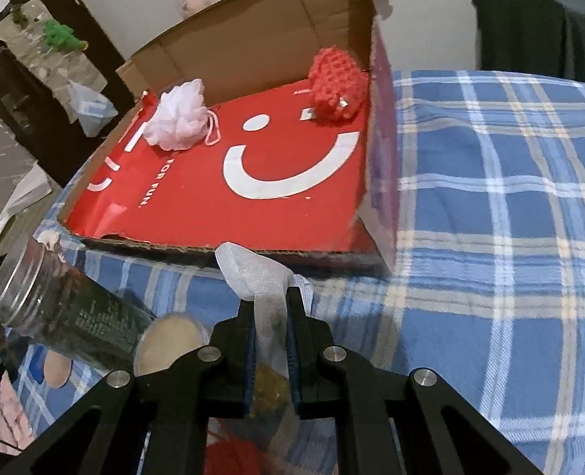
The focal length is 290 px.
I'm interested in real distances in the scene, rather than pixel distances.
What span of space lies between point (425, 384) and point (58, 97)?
5.375 feet

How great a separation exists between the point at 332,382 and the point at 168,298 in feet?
0.594

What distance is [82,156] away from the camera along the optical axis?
3.834 feet

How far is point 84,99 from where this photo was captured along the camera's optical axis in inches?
40.51

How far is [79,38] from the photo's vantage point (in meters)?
0.992

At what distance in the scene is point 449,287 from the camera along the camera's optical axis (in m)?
0.148

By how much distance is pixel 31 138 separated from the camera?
2.927 feet

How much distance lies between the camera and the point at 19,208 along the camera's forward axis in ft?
2.767

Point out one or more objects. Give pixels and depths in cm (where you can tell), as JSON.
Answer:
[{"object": "white cloth", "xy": [255, 273], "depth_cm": 12.0}, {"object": "dark cloth-covered table", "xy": [557, 14]}, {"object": "smaller jar", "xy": [171, 342], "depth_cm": 10.3}, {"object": "white bath pouf", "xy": [176, 116], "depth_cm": 30.4}, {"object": "tall dark jar", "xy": [67, 308], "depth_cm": 12.4}]

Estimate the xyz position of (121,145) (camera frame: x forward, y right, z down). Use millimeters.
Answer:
(355, -243, -130)

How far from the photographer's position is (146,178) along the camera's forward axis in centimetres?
34.6

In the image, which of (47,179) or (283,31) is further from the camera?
(47,179)

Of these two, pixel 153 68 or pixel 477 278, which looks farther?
pixel 153 68

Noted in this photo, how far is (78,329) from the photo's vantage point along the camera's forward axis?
12.9cm

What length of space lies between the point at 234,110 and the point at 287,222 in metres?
0.225

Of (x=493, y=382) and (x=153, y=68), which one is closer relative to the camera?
(x=493, y=382)

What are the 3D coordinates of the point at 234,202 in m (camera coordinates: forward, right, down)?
(0.251, -0.051, -0.031)

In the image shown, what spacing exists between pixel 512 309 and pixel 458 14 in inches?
48.21
